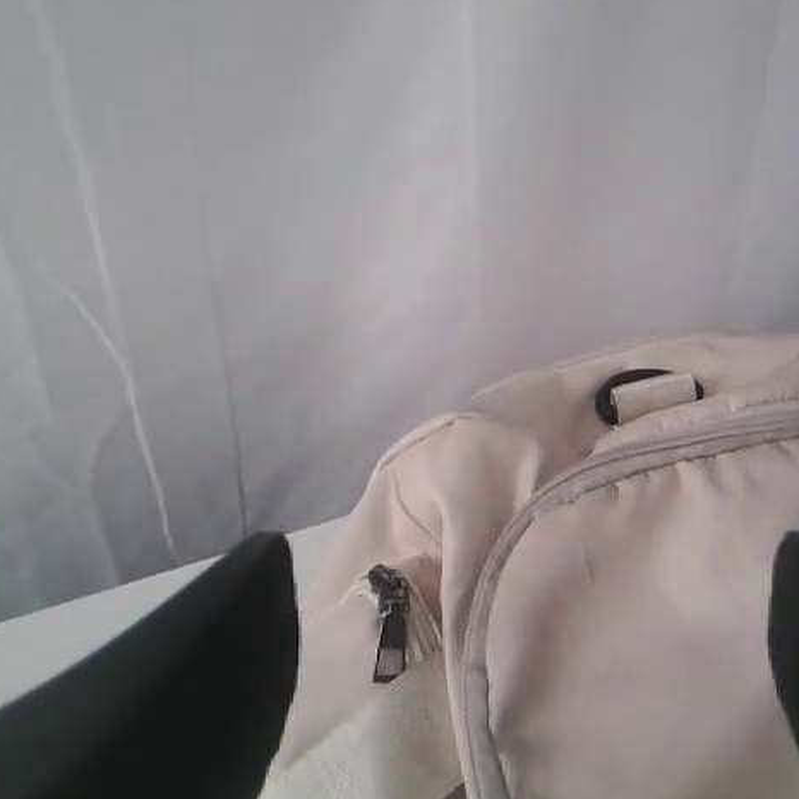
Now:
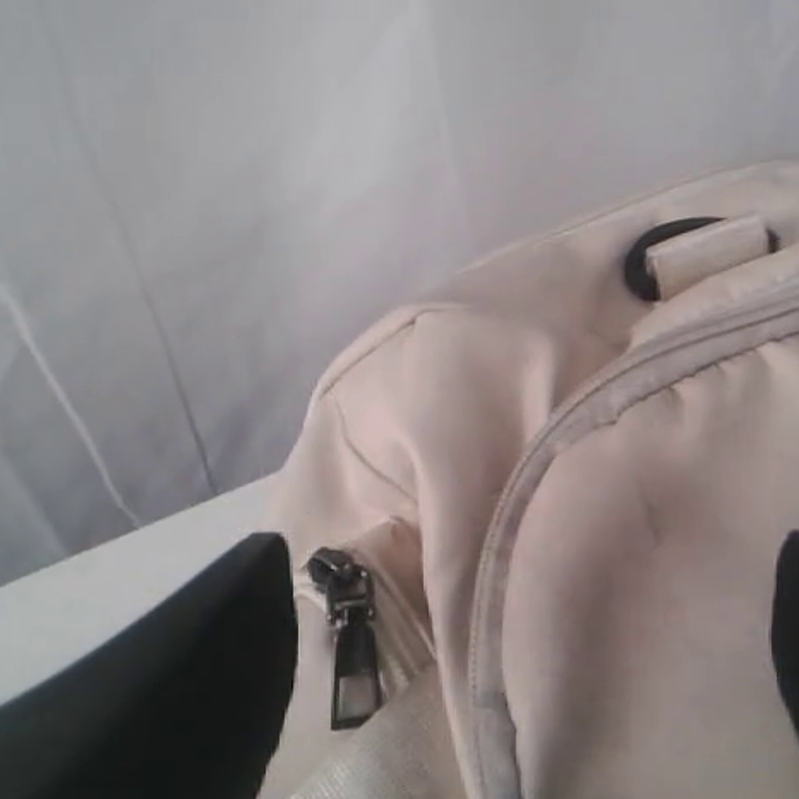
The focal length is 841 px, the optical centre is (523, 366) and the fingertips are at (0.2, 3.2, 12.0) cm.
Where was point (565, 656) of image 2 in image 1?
[526, 644]
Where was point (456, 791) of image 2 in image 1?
[448, 726]
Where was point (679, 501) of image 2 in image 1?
[611, 557]
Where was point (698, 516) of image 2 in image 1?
[622, 568]
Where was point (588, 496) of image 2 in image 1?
[552, 547]
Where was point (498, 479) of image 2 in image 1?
[495, 532]
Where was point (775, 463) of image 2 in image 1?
[677, 541]
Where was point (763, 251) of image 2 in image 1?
[692, 398]
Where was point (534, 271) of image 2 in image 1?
[534, 396]
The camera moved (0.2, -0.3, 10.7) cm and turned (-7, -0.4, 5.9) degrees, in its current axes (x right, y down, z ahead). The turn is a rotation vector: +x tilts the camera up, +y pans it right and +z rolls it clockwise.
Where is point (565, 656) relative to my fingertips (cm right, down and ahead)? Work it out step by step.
Match in image 1: (526, 644)
Lens distortion: small
Corrected for the turn = (526, 644) rotated by (7, 0.4, -5.9) degrees = (554, 532)
Parallax in y = 532 - 656 = -124 px
Pixels from centre = 532 - 366 = 166 px
Depth = (focal length × move down - pixels from centre × move ahead) / parallax = (841 × (-0.3) - 166 × 10.7) / (-124) = (-252.3 - 1776.2) / (-124) = -2028.5 / (-124) = 16.4 cm
Right of the camera = (x - centre x) × depth / focal length = (565 - 523) × 16.4 / 841 = 0.8 cm
Down from the camera = (y - centre y) × depth / focal length = (656 - 366) × 16.4 / 841 = 5.7 cm
From the fingertips = (right, down, depth) - fingertips = (0.8, 5.7, 16.4) - (0.2, 3.2, 12.0) = (0.6, 2.5, 4.4) cm
Would the fingertips close on that exact spot? no
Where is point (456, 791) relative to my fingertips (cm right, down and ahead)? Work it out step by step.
Match in image 1: (448, 726)
Lens distortion: small
Corrected for the turn = (448, 726) rotated by (7, 0.4, -5.9) degrees = (488, 615)
Parallax in y = 615 - 791 = -176 px
Pixels from centre = 615 - 366 = 249 px
Depth = (focal length × move down - pixels from centre × move ahead) / parallax = (841 × (-0.3) - 249 × 10.7) / (-176) = (-252.3 - 2664.3) / (-176) = -2916.6 / (-176) = 16.6 cm
Right of the camera = (x - centre x) × depth / focal length = (456 - 523) × 16.6 / 841 = -1.3 cm
Down from the camera = (y - centre y) × depth / focal length = (791 - 366) × 16.6 / 841 = 8.4 cm
From the fingertips = (right, down, depth) - fingertips = (-1.3, 8.4, 16.6) - (0.2, 3.2, 12.0) = (-1.5, 5.2, 4.6) cm
Would the fingertips close on that exact spot? no
